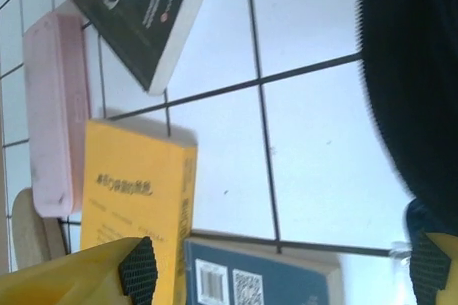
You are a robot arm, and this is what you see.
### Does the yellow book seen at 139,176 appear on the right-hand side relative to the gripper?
no

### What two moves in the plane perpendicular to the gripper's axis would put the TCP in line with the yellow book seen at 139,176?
left by 109 mm and down by 113 mm

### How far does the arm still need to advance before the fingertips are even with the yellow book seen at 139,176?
~188 mm

